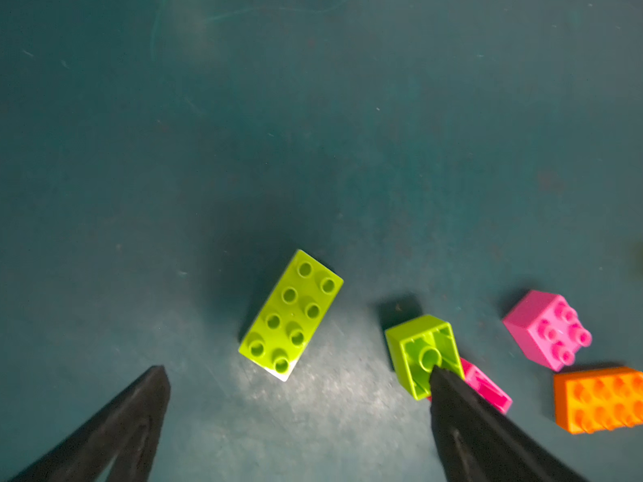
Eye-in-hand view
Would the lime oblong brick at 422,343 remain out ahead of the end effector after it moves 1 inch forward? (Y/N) Y
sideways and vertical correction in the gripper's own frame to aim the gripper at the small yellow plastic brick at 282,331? left by 0.4 inches, down by 1.0 inches
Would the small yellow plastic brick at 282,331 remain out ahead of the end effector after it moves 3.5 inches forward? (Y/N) N
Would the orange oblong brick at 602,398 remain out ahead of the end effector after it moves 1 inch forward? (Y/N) Y
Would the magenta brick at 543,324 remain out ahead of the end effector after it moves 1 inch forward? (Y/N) Y
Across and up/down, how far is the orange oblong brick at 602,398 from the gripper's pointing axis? right by 7.7 inches, down by 3.2 inches
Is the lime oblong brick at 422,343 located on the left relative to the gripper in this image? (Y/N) N
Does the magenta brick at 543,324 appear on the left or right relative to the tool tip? right
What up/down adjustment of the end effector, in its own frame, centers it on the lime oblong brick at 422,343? down by 1.3 inches
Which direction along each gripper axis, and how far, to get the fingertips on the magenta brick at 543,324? right by 5.8 inches, down by 1.3 inches, forward by 2.4 inches
